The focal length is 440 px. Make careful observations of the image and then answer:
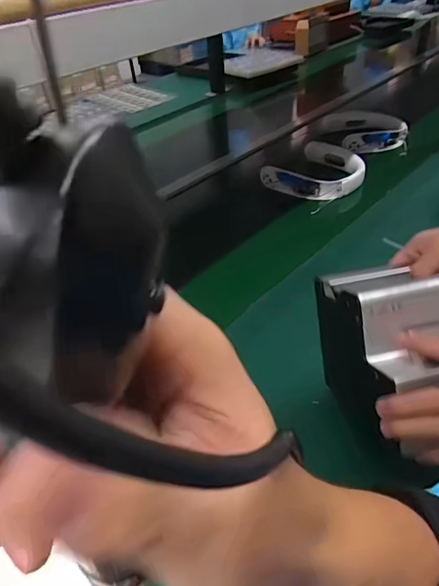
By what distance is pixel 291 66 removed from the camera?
2.002 meters

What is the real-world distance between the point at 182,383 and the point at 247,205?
165.8cm

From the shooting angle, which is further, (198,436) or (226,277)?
(226,277)

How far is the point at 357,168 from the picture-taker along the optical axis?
1.103m

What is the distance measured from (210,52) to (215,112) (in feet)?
0.738

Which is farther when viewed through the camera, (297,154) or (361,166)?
(297,154)

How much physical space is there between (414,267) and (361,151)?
2.797 feet

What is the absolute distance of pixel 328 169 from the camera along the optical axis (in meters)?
1.183

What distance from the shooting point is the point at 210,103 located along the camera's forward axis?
1837 mm

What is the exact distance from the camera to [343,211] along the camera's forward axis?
1121 mm

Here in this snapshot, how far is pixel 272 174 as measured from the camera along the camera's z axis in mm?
1095

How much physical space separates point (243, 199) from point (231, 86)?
19.55 inches

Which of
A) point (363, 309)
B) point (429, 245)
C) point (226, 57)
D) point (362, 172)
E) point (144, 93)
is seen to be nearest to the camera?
point (363, 309)

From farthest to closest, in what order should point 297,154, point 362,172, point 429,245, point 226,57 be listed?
point 226,57, point 297,154, point 362,172, point 429,245

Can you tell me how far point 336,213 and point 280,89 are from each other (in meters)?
1.447

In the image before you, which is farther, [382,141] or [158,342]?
[382,141]

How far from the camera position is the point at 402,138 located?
1.332 metres

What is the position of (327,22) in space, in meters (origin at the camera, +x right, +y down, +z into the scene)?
(0.594, -1.488, 2.443)

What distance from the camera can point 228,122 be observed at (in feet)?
6.338

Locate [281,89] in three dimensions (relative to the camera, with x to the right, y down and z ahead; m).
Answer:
(0.321, -1.047, 2.287)

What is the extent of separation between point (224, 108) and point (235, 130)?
0.120 m

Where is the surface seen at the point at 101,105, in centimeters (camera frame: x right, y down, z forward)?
(-44.0, -69.4, 164.4)

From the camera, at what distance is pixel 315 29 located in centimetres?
241.2
